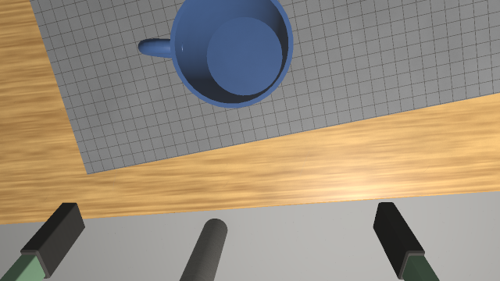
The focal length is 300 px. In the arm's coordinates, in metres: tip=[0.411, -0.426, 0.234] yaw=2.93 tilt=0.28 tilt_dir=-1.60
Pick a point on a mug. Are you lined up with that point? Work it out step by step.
Mug: pixel (228, 49)
Where the gripper would land: (254, 129)
Offset right in the image ~ -0.023 m
Offset up in the image ~ 0.076 m
Image right, in the arm's axes = (cos(yaw), sin(yaw)) = (cos(2.93), sin(2.93)) = (-0.978, 0.210)
Image up, in the arm's axes = (-sin(yaw), cos(yaw)) = (-0.210, -0.978)
Move = offset right * image right + offset up * image up = -0.023 * (-0.978, 0.210) + 0.076 * (-0.210, -0.978) = (0.007, -0.079) m
Goal = tip + move = (0.411, -0.426) + (0.007, -0.079) = (0.418, -0.505) m
Length of the move = sqrt(0.007**2 + (-0.079)**2) = 0.079 m
Lined up (within 0.02 m)? 0.079 >= 0.02, so no
